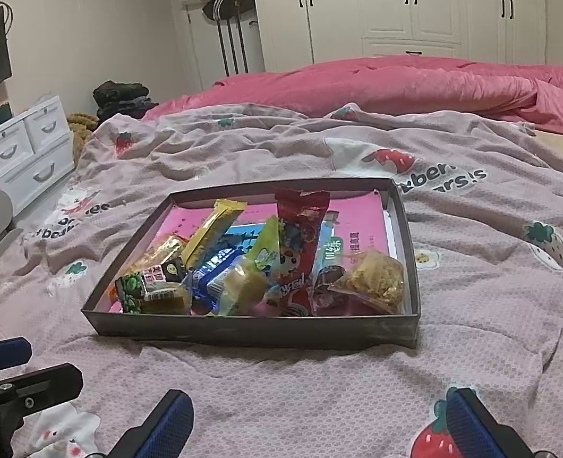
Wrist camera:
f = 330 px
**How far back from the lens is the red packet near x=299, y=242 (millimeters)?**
Roughly 212 millimeters from the viewpoint.

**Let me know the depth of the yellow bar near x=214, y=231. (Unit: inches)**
I'd estimate 13.2 inches.

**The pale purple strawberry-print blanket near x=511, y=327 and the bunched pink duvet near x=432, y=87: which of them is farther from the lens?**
Looks like the bunched pink duvet.

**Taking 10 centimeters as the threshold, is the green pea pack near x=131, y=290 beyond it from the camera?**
yes

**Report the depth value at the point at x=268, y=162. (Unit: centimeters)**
Roughly 53.1 centimeters from the viewpoint.

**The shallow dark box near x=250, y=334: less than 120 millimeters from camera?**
no

